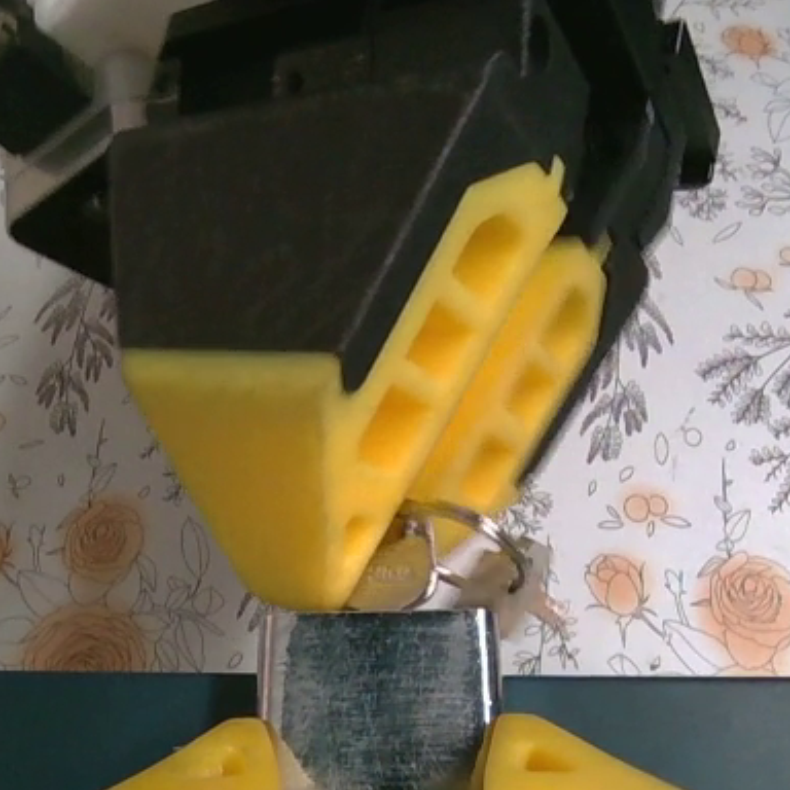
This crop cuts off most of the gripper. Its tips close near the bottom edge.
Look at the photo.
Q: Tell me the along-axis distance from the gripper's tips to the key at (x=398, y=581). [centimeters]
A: ~1.9 cm
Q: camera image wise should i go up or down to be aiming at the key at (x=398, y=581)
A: up
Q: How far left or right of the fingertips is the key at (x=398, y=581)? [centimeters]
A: right: 0.2 cm
